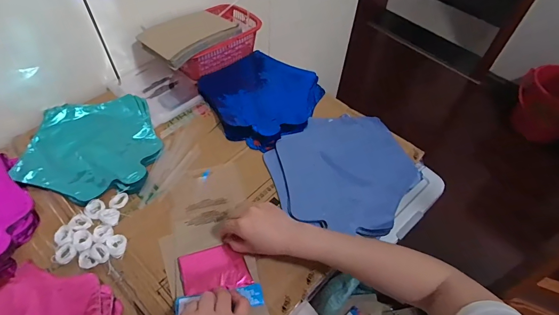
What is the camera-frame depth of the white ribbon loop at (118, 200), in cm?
52.8
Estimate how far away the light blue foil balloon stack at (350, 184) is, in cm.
59.6
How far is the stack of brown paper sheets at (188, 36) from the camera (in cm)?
70.2
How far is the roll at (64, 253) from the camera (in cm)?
47.4
